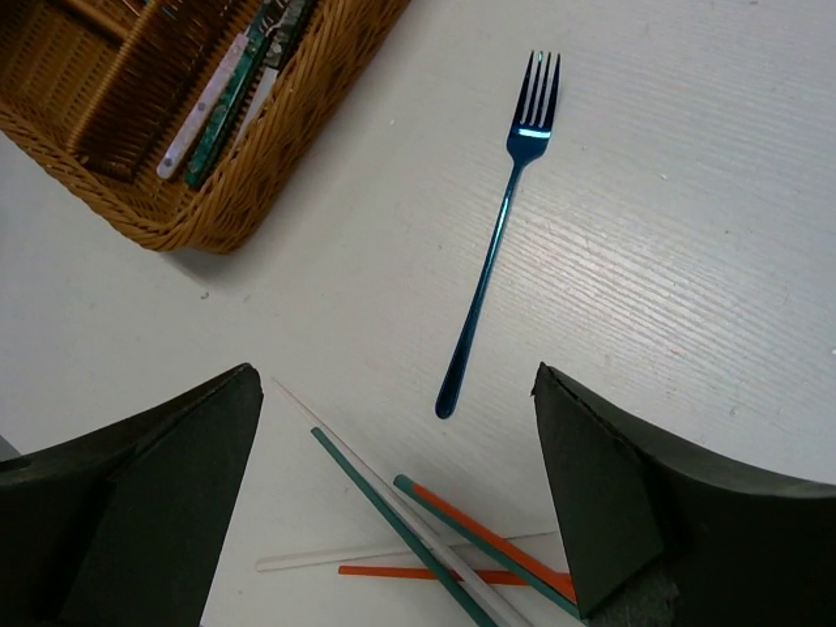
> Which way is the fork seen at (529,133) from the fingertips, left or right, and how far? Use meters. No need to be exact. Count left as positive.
-0.07
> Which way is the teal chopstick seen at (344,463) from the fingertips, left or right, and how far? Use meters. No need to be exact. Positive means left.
+0.04
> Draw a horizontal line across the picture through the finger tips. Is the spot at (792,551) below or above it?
below
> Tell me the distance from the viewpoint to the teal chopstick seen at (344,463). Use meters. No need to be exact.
0.31
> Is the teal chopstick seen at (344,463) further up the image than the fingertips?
no
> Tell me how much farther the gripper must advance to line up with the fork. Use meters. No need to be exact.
0.19
